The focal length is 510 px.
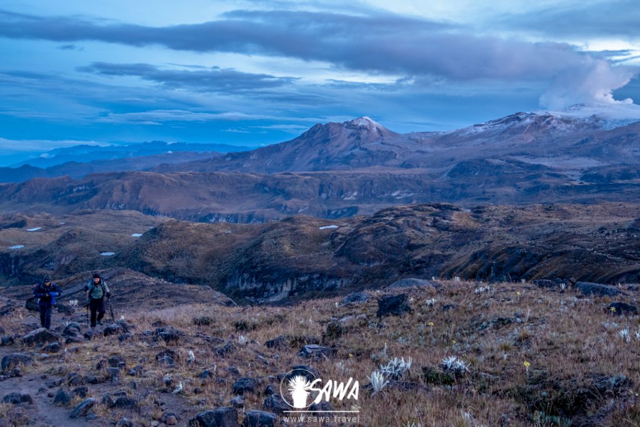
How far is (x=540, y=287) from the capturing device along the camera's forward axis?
18375 mm

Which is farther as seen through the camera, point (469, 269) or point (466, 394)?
point (469, 269)

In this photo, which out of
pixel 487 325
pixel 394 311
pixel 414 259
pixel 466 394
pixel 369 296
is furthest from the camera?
pixel 414 259

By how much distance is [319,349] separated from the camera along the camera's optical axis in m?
12.3

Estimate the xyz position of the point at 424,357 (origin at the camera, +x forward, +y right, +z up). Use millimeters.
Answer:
(10945, 2255, -3129)

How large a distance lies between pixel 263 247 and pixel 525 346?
69.3m

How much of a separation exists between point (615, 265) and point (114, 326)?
30636mm

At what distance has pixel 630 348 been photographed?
9.62 meters

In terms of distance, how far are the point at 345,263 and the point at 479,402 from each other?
60.0 metres

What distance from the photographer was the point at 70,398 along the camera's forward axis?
914cm

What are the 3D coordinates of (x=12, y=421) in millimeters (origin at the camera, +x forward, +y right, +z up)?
(7969, -4857, -3274)

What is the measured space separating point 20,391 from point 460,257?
53471 mm

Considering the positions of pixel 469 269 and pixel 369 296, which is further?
pixel 469 269

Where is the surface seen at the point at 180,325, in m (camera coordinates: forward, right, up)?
(17.94, -4.94, -3.97)

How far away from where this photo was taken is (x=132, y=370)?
10.8m

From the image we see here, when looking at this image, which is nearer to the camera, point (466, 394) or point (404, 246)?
point (466, 394)

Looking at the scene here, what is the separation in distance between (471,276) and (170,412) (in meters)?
40.3

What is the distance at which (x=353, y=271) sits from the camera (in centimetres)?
6538

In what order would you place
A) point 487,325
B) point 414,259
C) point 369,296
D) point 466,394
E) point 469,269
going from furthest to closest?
point 414,259, point 469,269, point 369,296, point 487,325, point 466,394

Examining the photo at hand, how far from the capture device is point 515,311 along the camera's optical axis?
13.9m

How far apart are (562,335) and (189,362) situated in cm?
827

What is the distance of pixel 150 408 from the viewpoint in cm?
866

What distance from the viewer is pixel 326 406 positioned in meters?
8.27
